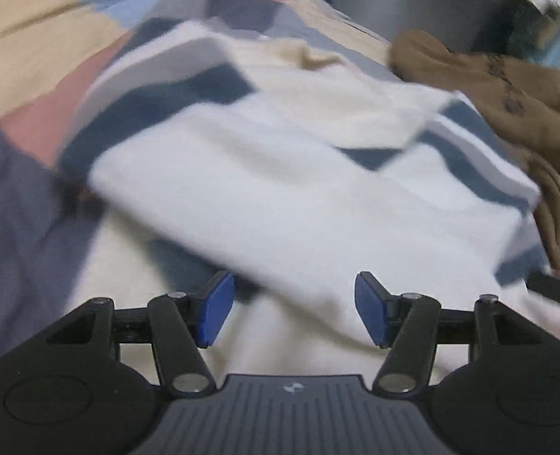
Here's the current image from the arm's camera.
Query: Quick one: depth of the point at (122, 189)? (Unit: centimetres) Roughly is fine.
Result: ~19 cm
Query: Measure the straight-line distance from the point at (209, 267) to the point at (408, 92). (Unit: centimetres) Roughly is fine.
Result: ~41 cm
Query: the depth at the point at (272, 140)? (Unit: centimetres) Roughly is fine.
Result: ~24 cm
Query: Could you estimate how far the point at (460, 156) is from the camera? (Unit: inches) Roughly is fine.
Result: ~13 in
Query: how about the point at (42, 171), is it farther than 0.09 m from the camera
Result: Yes
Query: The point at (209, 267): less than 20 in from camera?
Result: Yes
